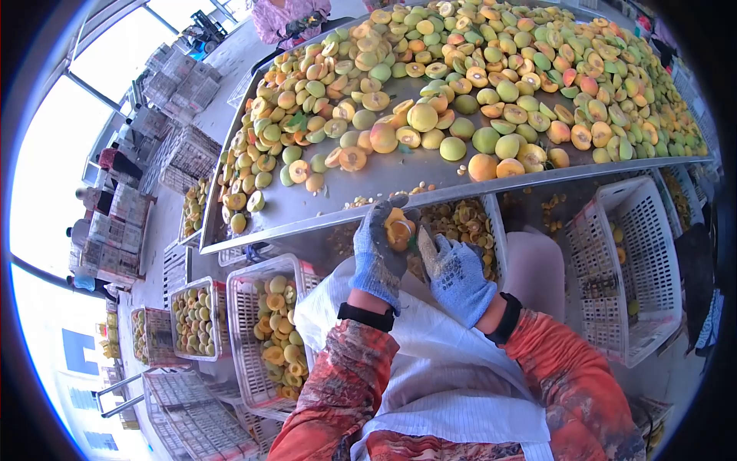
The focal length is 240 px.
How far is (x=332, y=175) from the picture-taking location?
0.58 metres

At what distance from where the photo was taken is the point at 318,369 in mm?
259

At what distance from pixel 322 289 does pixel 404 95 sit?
0.57 meters

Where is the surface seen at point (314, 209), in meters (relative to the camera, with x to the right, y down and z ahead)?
(-0.142, -0.069, 0.577)

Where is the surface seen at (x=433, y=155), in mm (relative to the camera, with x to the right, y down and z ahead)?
(142, -184, 501)

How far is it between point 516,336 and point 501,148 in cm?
35.4

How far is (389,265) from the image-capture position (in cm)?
29.2

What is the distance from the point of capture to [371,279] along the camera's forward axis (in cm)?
27.6

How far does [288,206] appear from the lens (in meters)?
0.62

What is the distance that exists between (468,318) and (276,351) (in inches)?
27.70

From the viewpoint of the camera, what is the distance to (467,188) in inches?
15.69

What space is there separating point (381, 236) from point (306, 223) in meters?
0.27

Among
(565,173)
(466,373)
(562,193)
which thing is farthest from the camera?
(562,193)

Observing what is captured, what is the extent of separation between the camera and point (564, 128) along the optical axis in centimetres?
36.5

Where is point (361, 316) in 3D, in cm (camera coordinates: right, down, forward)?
(-1.2, 9.6, 27.2)

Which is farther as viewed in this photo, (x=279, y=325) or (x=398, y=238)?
(x=279, y=325)

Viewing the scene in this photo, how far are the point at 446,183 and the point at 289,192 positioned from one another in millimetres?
421

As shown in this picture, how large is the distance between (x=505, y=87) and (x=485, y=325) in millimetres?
545

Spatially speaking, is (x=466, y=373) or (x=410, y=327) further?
(x=410, y=327)

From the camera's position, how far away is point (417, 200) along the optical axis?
1.398ft

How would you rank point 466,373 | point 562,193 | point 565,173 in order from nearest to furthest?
point 466,373 → point 565,173 → point 562,193

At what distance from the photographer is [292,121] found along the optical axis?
0.63m
